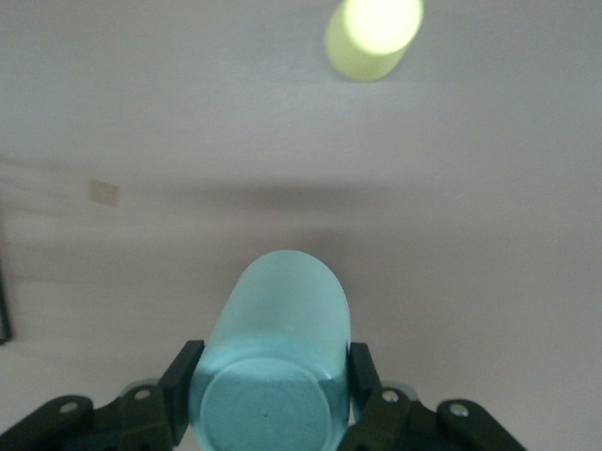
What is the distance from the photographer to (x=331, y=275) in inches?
7.88

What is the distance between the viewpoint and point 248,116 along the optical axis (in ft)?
1.195

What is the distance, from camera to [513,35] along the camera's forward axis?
0.345 m

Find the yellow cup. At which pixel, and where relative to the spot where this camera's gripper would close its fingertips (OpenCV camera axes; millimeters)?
(374,36), offset (65, -204, 109)

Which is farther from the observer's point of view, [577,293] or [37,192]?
[577,293]

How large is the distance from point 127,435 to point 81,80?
0.375 m

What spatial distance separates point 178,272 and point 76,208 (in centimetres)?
12.7

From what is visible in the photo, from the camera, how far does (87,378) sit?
0.442 m

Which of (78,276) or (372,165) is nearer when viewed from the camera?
(372,165)

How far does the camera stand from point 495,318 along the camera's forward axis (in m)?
0.421

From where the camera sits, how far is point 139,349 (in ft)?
1.416

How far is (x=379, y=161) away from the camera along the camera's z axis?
1.232 ft

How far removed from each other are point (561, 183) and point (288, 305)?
37.2 cm

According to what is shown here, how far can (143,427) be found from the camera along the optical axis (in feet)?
0.297

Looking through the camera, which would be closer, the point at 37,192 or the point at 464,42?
the point at 464,42

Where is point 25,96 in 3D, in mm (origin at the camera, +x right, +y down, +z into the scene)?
(-276, -130, 359)

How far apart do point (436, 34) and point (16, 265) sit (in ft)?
1.664

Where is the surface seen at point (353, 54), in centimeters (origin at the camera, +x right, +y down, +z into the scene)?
(4.1, -14.1, 29.7)
